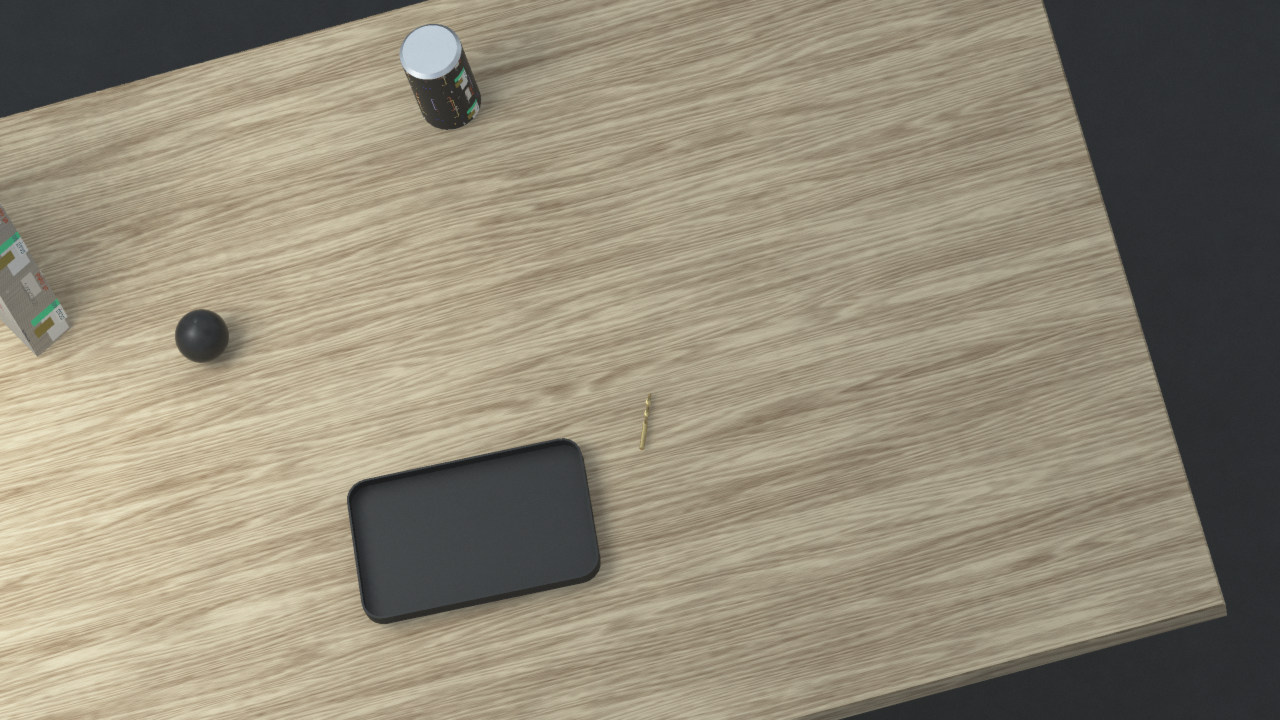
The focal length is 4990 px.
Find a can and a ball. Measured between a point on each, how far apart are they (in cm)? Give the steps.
Can: at (440, 76), depth: about 521.0 cm
Ball: at (201, 335), depth: about 519.6 cm
Offset in the image plane: about 36.7 cm
Depth offset = 521.0 - 519.6 = 1.4 cm
Total distance = sqrt(offset in the image plane^2 + depth offset^2) = sqrt(36.7^2 + 1.4^2) = 36.7 cm
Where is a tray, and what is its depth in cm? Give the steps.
Position in the image: (473, 531)
Opposite edges: (355, 555), (591, 506)
Size in the image = sqrt((591 - 355)^2 + (555 - 506)^2) = 241 px
Real size: about 24.8 cm
Depth = focal length * real size / size in the image = 4990 * 24.8 / 241 = 513.5 cm
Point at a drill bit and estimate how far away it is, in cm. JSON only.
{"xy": [645, 424], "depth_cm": 512.7}
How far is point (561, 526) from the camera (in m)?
5.095
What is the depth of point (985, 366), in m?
5.101
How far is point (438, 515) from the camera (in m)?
5.122
